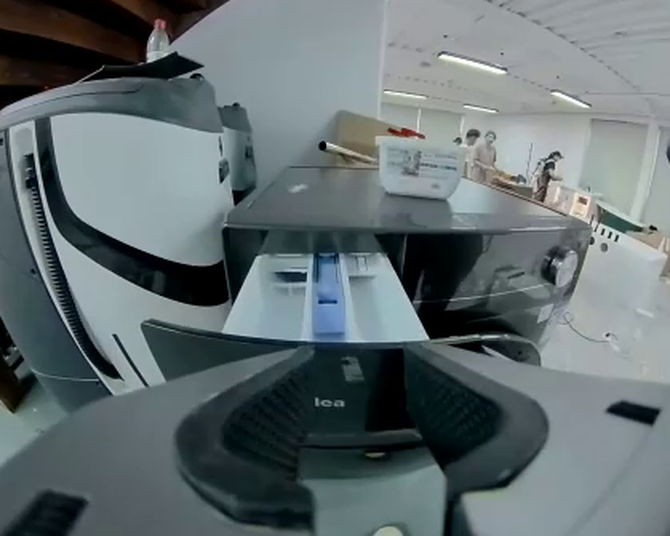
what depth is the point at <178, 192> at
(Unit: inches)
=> Approx. 15.6 in.
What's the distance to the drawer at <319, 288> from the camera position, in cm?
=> Approx. 25.1 cm.
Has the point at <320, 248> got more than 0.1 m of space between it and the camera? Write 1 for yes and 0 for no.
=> 1
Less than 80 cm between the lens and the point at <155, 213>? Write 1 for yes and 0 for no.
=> 1
